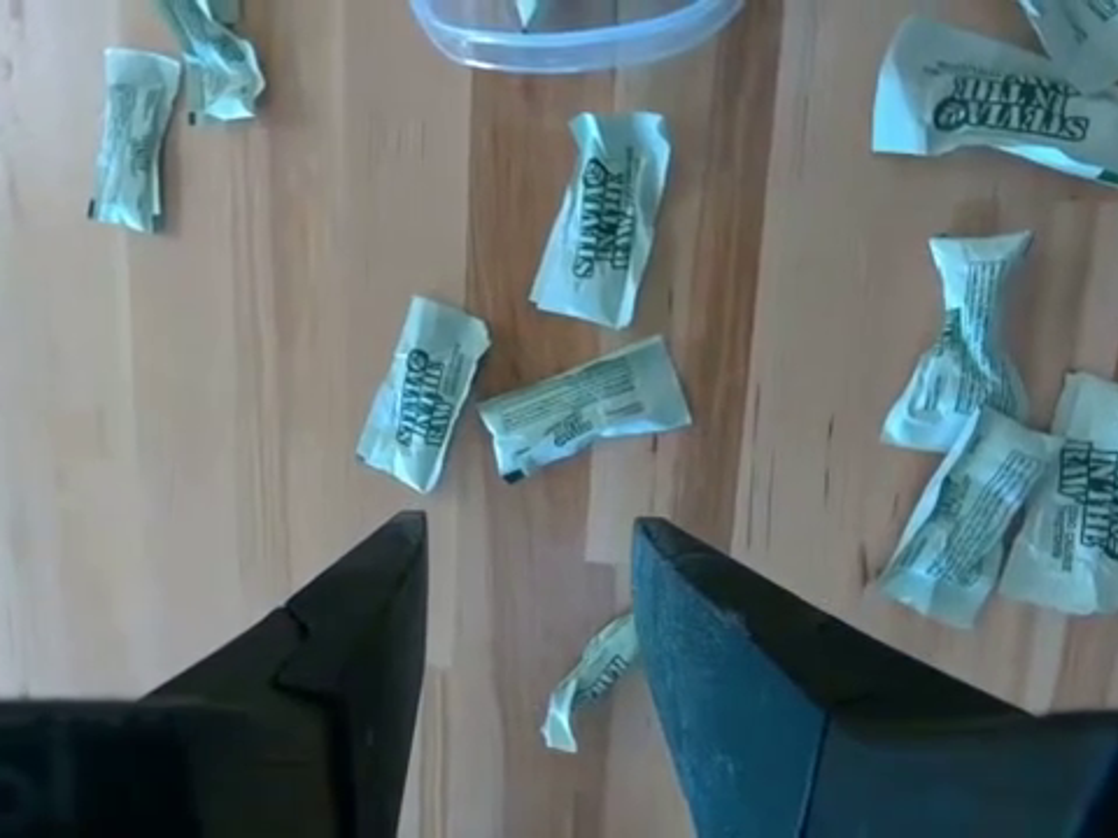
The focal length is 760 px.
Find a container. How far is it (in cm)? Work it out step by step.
Location: (588, 36)
Edge pixels: (432, 37), (706, 37)
Apparent size = 706 - 432 = 274 px
Actual size ≈ 8.2 cm
Depth = focal length · actual size / apparent size = 760 · 8.2 / 274 = 22.7 cm
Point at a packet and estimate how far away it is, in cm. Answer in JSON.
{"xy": [970, 91], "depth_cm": 18.5}
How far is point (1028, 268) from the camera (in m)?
0.193
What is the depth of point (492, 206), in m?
0.235
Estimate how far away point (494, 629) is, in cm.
25.7
